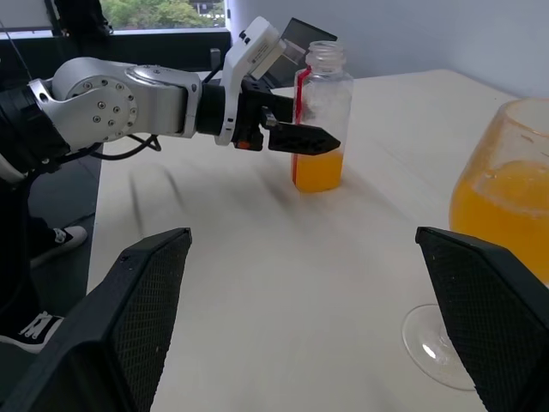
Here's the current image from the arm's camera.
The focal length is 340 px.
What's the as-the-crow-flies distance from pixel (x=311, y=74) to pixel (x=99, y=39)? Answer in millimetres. 1141 millimetres.
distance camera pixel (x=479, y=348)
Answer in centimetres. 7.4 centimetres.
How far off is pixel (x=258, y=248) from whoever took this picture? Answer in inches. 12.6 inches.
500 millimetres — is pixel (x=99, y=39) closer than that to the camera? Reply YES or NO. NO.
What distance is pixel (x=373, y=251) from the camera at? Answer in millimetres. 318 millimetres.
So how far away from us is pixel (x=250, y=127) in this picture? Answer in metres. 0.336 metres.
